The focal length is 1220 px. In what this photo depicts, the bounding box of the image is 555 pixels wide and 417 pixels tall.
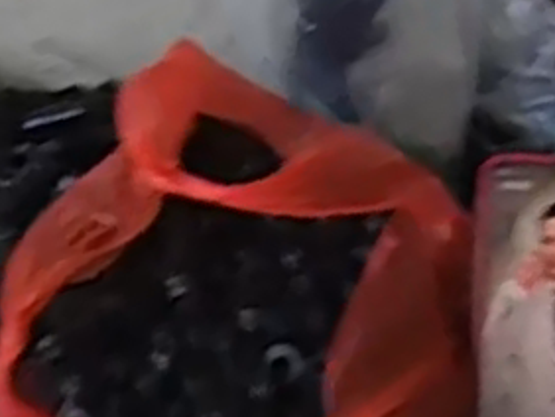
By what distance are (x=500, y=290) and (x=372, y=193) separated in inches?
3.01

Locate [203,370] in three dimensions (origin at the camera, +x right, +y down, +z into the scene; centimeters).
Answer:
(-3.4, 7.6, 57.7)

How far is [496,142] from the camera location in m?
0.878

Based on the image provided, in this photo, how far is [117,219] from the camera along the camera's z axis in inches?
23.78

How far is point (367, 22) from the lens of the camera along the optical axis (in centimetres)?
76.4

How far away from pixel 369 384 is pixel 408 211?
94 mm

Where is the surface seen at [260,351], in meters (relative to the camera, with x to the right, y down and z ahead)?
(-0.008, 0.066, 0.568)

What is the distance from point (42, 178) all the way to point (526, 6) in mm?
332

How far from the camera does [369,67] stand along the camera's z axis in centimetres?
76.2

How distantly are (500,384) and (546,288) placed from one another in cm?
5.0

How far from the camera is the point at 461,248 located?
22.99 inches

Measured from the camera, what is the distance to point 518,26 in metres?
0.790

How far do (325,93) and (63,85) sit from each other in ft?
0.614

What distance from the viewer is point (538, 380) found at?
1.858ft

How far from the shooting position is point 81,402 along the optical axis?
54.8 centimetres

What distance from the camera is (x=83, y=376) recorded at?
0.554 metres

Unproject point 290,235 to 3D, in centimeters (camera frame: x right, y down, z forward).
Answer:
(0.7, 1.3, 61.8)

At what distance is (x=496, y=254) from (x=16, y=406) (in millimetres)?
230
